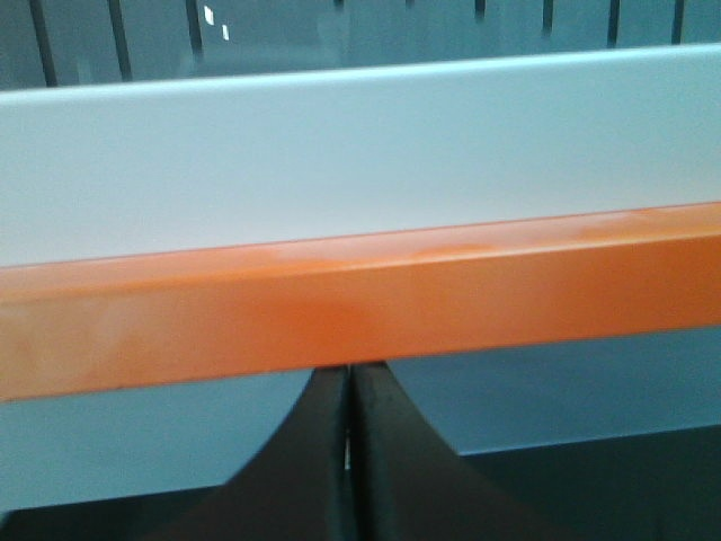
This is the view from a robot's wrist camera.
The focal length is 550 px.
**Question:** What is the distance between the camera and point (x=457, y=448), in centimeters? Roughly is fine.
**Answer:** 27 centimeters

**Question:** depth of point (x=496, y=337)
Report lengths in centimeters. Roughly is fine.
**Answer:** 12 centimeters

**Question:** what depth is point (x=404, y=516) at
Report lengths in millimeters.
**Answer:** 61 millimeters

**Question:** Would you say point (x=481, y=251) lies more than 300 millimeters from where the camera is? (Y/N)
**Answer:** N

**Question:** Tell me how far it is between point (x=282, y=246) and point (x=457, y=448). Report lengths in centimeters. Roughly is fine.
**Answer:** 18 centimeters

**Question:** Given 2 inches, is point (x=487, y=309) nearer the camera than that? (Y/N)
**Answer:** N

